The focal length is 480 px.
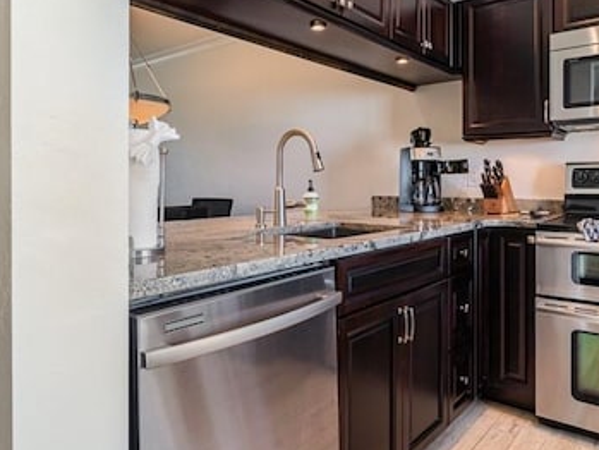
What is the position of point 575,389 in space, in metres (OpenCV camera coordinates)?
(1.23, 0.72, 2.24)

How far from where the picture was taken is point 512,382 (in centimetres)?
246

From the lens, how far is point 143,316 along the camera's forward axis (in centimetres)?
95

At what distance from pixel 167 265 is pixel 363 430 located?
2.90ft

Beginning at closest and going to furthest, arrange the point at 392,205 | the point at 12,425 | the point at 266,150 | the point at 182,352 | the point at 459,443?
1. the point at 12,425
2. the point at 182,352
3. the point at 459,443
4. the point at 392,205
5. the point at 266,150

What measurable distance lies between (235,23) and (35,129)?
140 centimetres

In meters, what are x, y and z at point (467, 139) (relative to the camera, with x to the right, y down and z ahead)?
(1.01, -0.52, 2.88)

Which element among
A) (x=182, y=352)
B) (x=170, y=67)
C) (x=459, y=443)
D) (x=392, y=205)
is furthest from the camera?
(x=170, y=67)

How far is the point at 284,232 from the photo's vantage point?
196cm

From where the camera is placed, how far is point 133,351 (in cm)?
94

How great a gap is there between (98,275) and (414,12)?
7.05ft

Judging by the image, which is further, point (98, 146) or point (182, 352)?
point (182, 352)

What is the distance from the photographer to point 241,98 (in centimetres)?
449

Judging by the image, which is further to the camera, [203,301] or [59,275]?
[203,301]

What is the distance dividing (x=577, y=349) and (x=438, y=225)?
87 centimetres

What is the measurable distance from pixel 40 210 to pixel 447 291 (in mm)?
1744

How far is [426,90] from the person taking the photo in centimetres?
314

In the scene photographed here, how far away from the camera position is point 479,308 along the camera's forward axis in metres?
2.44

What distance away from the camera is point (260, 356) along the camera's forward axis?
1.19 metres

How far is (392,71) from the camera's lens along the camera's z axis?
9.18ft

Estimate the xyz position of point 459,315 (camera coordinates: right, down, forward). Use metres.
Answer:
(0.74, 0.41, 2.29)

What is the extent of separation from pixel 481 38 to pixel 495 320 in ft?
5.14
